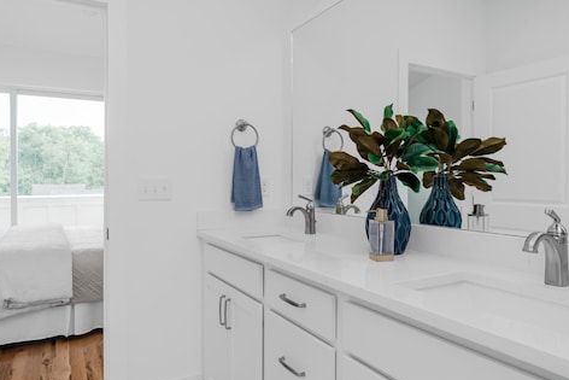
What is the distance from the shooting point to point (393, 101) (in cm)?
173

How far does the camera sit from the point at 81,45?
455 centimetres

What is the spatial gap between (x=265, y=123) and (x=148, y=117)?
63 centimetres

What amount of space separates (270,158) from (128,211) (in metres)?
0.81

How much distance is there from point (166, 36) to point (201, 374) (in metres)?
1.69

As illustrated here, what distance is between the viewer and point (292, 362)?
131 cm

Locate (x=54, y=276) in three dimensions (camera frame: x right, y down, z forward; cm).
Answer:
(-154, 58, 278)

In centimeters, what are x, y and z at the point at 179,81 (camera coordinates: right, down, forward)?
(-52, -54, 206)

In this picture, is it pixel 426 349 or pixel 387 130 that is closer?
pixel 426 349

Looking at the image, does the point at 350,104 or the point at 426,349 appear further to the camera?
the point at 350,104

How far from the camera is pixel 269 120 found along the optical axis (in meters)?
2.32

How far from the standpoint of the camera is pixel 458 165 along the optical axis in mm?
1389

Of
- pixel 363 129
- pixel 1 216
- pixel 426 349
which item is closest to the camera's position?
pixel 426 349

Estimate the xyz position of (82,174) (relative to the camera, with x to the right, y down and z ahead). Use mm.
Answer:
(-2550, -197, 5250)

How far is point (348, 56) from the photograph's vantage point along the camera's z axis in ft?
6.62

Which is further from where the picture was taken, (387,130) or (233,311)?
(233,311)

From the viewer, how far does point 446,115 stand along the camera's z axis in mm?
1482

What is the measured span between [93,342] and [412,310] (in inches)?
108

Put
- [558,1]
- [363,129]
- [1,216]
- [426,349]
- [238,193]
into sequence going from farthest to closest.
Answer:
[1,216]
[238,193]
[363,129]
[558,1]
[426,349]

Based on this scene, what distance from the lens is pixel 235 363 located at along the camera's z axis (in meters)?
1.71

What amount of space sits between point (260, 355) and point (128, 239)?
86 centimetres

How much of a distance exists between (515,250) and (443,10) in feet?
2.91

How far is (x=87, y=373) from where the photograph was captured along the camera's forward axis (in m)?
2.46
